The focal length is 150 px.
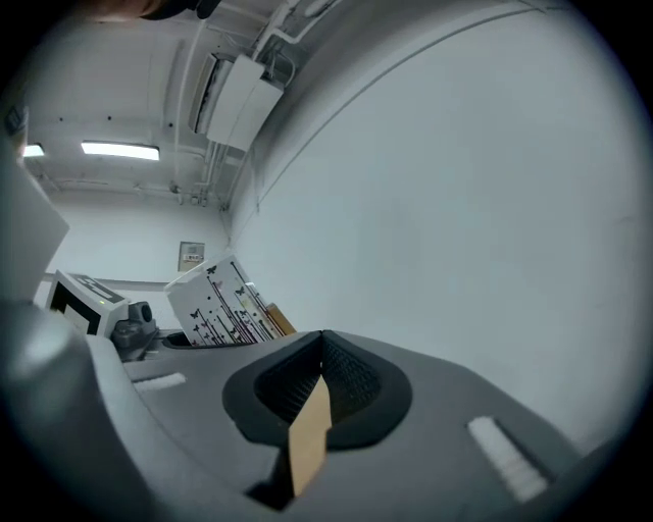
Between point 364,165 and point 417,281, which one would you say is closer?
point 417,281

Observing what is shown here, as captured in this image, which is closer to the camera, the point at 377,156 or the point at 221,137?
the point at 377,156

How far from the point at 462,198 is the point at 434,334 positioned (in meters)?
0.393

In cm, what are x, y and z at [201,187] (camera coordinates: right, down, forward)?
(-217.4, -124.7, 223.2)

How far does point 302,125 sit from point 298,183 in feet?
1.874

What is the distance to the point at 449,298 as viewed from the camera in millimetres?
345

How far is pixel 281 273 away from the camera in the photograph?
107.1 cm

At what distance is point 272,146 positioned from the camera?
150.3cm

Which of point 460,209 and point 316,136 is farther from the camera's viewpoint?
point 316,136

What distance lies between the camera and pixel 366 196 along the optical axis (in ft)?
1.895

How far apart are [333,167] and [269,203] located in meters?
0.785

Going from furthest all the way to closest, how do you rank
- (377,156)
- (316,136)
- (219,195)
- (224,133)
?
(219,195)
(224,133)
(316,136)
(377,156)

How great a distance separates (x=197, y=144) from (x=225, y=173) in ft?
2.263

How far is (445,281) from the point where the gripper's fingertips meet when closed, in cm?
42.7

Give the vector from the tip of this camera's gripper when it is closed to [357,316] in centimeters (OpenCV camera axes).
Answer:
(14.4, 18.3, 46.9)

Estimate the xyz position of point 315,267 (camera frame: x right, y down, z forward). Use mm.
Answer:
(-35, 58, 787)

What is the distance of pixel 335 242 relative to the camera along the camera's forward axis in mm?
693

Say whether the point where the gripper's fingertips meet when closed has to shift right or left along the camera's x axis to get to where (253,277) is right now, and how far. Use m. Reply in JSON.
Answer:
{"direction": "left", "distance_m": 0.712}

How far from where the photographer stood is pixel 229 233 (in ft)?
9.473

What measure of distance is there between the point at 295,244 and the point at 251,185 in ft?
4.862

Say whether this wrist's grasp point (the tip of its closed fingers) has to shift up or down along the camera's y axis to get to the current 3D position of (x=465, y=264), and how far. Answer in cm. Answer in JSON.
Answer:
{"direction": "up", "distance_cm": 3.1}

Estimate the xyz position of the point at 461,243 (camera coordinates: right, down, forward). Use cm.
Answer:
(37.1, -3.5, 33.2)

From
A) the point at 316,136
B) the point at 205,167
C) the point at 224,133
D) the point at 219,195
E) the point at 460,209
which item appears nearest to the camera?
the point at 460,209

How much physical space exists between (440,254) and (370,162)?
44.4cm

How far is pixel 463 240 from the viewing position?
0.327 m

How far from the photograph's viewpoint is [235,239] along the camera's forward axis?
7.642 ft

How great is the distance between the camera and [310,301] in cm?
80.3
